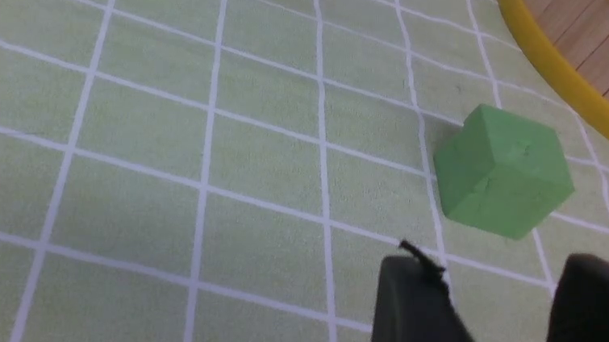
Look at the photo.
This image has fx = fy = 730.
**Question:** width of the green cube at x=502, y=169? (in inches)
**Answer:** About 2.1 in.

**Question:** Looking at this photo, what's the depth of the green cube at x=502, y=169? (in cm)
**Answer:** Roughly 27.1 cm.

